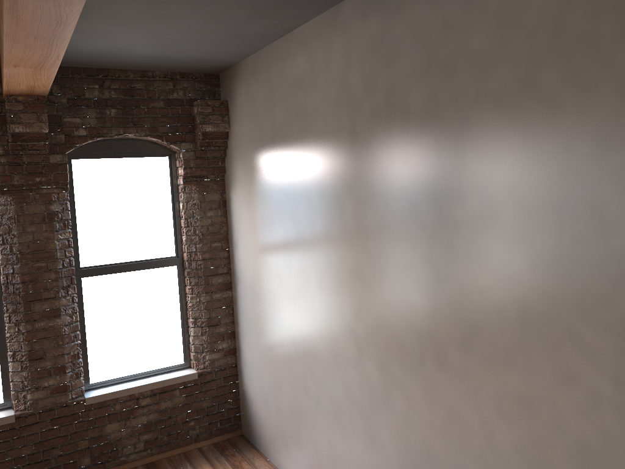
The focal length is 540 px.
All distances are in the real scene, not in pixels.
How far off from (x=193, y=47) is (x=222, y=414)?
330 cm

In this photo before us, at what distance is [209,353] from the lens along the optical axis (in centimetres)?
499

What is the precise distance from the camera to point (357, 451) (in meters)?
3.39

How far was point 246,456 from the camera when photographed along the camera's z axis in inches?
186

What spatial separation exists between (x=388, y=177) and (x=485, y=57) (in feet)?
2.79

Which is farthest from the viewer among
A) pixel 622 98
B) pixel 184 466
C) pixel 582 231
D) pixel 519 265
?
pixel 184 466

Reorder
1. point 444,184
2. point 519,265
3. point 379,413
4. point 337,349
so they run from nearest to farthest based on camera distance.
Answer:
point 519,265, point 444,184, point 379,413, point 337,349

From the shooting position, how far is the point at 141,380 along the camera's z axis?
4.79 m

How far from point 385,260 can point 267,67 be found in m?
1.89

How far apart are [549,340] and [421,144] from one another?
1070mm

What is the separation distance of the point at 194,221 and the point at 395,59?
9.08 ft

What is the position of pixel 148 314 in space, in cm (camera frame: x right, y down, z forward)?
(-148, 94, 488)

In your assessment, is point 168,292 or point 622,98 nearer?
point 622,98

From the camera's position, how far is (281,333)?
4227mm

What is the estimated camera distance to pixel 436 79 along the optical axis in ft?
8.34

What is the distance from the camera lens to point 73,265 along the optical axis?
4478 millimetres

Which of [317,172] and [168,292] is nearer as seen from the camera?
[317,172]

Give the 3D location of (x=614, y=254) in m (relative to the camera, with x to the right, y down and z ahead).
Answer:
(1.04, 0.15, 1.86)

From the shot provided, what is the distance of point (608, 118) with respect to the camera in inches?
72.4

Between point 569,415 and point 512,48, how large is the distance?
1.44m

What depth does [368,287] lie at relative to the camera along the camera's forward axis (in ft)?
10.3

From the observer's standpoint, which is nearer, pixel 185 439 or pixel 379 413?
pixel 379 413

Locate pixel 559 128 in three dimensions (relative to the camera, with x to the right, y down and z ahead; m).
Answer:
(0.92, -0.30, 2.00)
